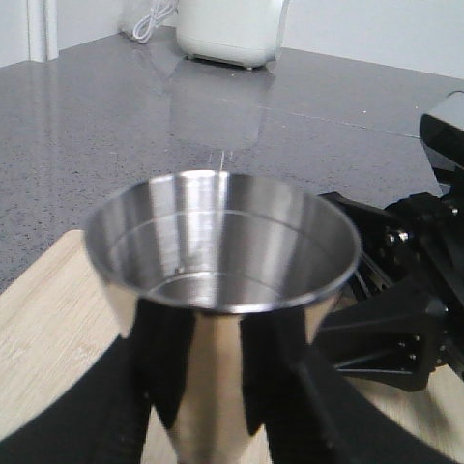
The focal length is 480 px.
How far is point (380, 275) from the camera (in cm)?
26.6
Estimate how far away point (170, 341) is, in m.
0.070
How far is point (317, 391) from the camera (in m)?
0.080
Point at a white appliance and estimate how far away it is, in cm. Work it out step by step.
Pixel: (238, 33)
Edges: (177, 34), (282, 34)
Size in pixels = 282 − 177 = 105 px
Real size ≈ 20.7 cm
Distance from the camera = focal length × real size / size in pixels = 480 × 20.7 / 105 = 94.6 cm
